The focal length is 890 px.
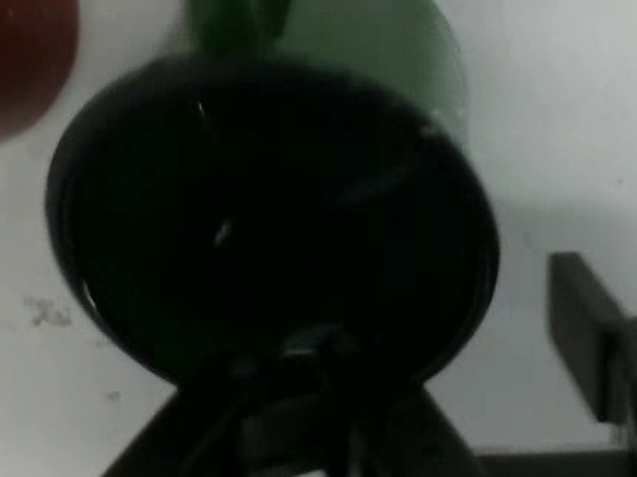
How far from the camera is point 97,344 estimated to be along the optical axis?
280 millimetres

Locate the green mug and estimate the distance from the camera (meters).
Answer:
(291, 187), 0.235 meters

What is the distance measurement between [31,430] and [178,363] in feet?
0.388

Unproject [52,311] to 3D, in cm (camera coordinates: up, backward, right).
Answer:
(-2.3, -28.0, -8.2)

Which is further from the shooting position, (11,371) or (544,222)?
(11,371)

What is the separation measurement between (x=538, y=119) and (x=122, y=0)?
0.389 ft

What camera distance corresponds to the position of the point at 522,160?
24.2cm

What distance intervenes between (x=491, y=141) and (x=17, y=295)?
0.499ft

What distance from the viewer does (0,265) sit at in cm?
27.9

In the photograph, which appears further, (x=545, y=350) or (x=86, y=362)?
(x=86, y=362)

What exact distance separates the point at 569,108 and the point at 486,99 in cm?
2.2

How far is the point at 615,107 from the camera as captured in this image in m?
0.233

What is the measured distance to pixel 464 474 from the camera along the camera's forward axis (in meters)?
0.105

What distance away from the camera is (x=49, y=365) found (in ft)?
0.938

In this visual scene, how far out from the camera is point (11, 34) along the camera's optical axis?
21.4cm

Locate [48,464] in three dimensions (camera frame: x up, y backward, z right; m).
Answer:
(-0.073, -0.298, -0.088)

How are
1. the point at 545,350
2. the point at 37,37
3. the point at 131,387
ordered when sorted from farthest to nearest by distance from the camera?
1. the point at 131,387
2. the point at 545,350
3. the point at 37,37

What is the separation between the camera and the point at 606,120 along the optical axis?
9.21 inches
